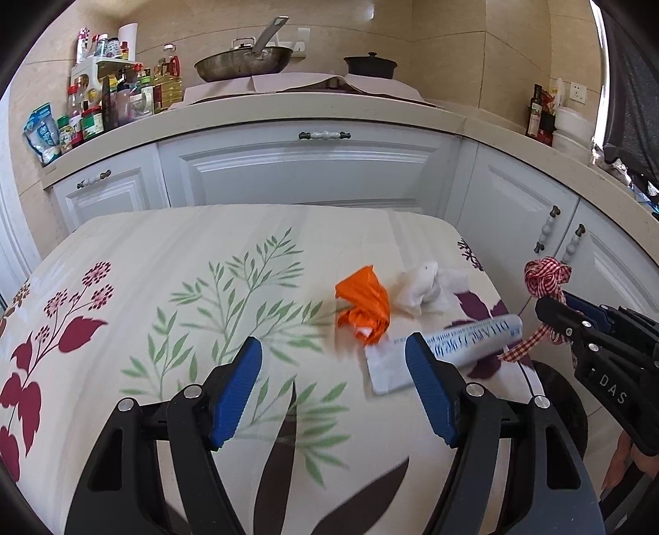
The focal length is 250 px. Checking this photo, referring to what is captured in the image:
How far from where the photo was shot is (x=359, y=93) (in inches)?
19.26

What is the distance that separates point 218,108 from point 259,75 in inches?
8.85

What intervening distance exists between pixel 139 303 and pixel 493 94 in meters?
1.05

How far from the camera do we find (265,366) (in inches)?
6.70

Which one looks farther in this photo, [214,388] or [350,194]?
[350,194]

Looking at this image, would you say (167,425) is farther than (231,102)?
No

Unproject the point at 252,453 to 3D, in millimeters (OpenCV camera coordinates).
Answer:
(-49, 108, 120)

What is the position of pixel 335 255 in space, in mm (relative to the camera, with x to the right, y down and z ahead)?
(3, -23, 279)

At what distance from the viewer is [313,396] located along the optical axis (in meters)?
0.15

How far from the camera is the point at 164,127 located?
384 millimetres

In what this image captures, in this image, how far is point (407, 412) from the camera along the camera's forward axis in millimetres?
146

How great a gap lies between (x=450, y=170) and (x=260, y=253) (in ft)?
2.15

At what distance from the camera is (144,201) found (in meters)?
0.48

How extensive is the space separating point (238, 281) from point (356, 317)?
0.13 m

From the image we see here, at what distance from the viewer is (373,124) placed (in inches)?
20.63

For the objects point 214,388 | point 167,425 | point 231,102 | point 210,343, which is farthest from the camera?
point 231,102

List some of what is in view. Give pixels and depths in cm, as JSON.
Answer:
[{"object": "crumpled white tissue", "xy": [428, 284], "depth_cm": 20.7}, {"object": "white tube", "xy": [474, 333], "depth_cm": 16.8}, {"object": "orange wrapper", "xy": [365, 305], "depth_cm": 18.1}]

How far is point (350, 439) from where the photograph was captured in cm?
13.2
